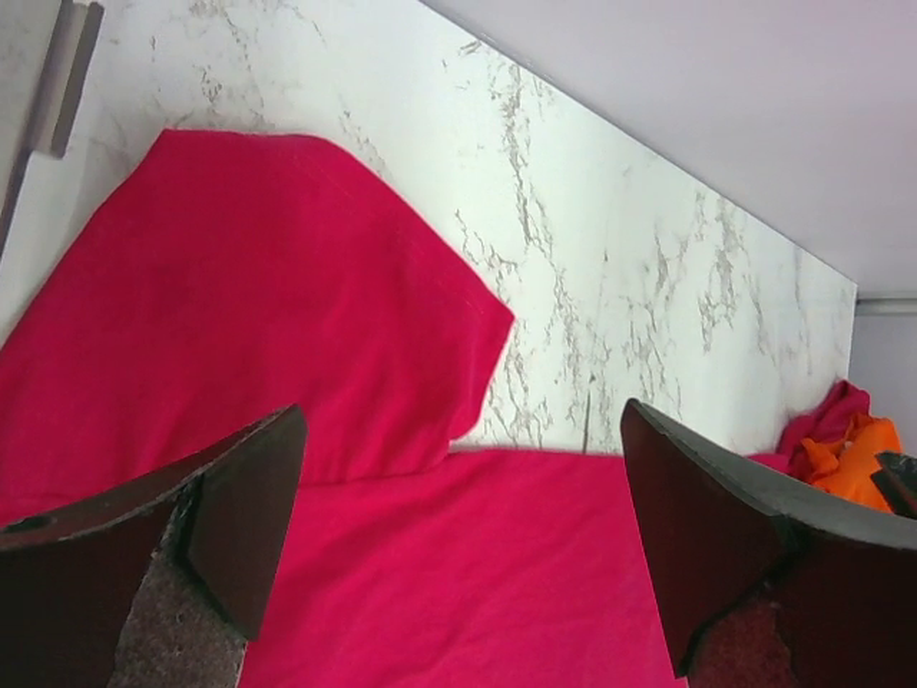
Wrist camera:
distance from fingertips to the crimson cloth at <252, 278> ... 130 millimetres
